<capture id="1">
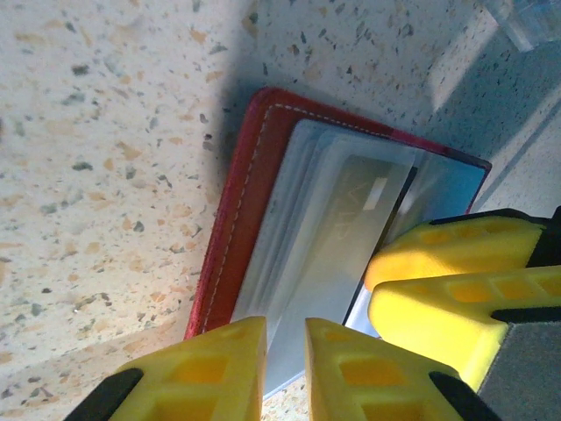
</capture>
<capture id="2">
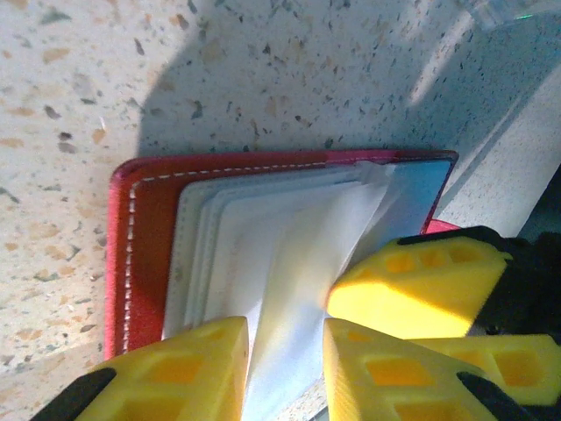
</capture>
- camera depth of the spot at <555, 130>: 33.8 cm
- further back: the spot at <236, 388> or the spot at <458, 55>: the spot at <458, 55>
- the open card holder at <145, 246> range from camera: 6.6 cm
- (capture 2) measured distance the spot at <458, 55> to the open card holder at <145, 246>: 13.4 cm
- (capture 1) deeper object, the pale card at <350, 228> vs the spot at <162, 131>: the pale card at <350, 228>
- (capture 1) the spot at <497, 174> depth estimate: 21.1 cm
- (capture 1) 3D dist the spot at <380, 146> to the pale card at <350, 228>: 2.9 cm
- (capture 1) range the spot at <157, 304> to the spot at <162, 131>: 4.3 cm
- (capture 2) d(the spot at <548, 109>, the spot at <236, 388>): 32.6 cm
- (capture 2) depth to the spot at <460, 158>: 18.8 cm
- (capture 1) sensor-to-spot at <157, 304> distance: 8.3 cm
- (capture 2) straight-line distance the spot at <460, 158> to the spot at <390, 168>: 9.3 cm
